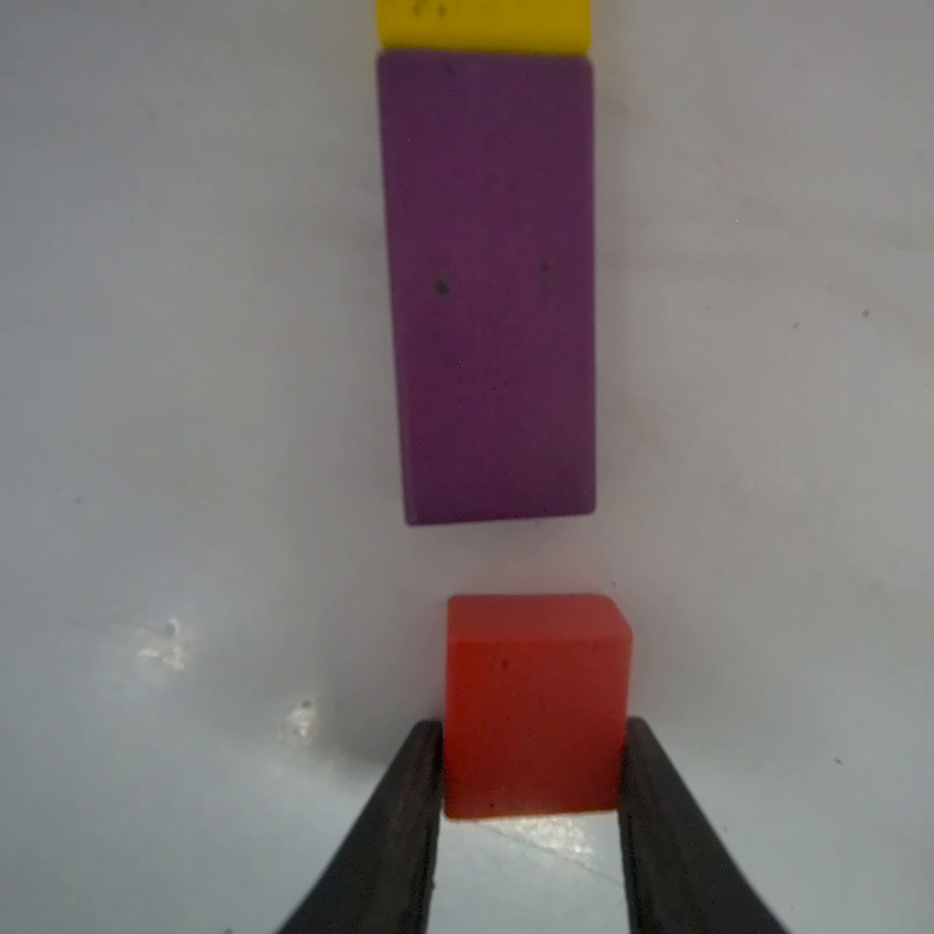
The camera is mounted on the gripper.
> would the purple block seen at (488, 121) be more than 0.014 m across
Yes.
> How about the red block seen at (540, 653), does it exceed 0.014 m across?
Yes.
